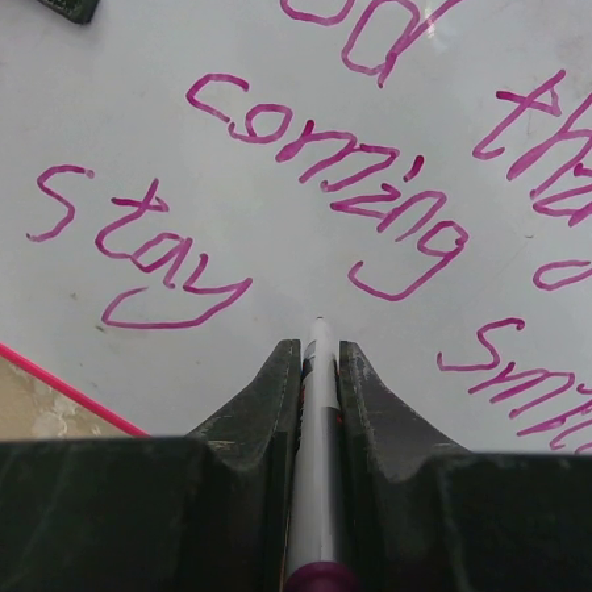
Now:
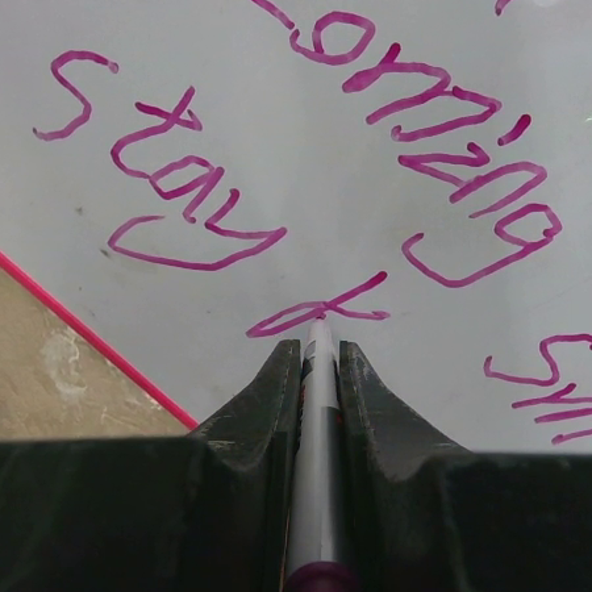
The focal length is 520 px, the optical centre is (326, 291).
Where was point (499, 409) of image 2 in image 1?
[459, 397]
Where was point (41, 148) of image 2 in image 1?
[34, 249]
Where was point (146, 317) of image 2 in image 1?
[143, 379]
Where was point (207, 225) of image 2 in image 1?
[185, 288]
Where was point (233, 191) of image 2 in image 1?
[202, 255]
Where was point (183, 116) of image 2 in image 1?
[152, 202]
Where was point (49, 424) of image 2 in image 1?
hidden
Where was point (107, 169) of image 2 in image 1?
[93, 256]
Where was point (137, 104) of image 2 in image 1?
[113, 199]
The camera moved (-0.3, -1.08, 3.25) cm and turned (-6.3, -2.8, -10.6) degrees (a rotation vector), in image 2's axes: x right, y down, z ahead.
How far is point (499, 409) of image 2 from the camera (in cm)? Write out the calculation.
Same point in image 1: (459, 397)
Lens distortion: small
With the camera's turn undone = (459, 397) rotated by (6.3, 2.8, 10.6) degrees = (467, 364)
Disparity in y = 364 - 409 = -45 px
Pixels from centre = 364 - 291 = 73 px
Depth = (focal length * move down - pixels from centre * move ahead) / disparity = (520 * (-1.08) - 73 * 3.25) / (-45) = (-561.6 - 237.25) / (-45) = -798.85 / (-45) = 17.8 cm
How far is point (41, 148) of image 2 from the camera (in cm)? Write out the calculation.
Same point in image 1: (34, 249)
Lens distortion: small
With the camera's turn undone = (34, 249) rotated by (6.3, 2.8, 10.6) degrees = (79, 142)
Disparity in x = 79 - 41 = 38 px
Pixels from centre = 79 - 326 = -247 px
Depth = (focal length * move right - pixels from centre * move ahead) / disparity = (520 * (-0.3) - (-247) * 3.25) / 38 = (-156 - (-802.75)) / 38 = 646.75 / 38 = 17.0 cm
